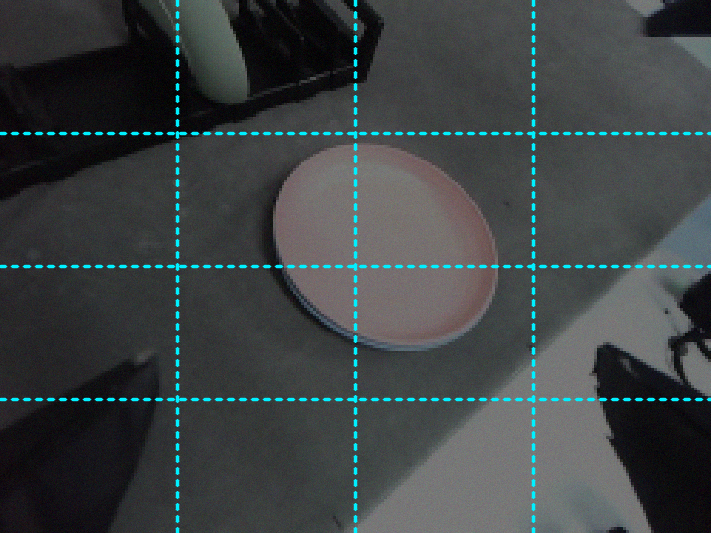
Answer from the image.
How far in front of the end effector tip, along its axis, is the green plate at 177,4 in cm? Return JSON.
{"result_cm": 34.0}

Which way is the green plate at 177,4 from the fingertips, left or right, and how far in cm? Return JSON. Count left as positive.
{"left_cm": 14.4}

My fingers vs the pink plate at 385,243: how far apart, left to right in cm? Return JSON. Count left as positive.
{"left_cm": -0.4}

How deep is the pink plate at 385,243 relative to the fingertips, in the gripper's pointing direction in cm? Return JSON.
{"result_cm": 38.1}

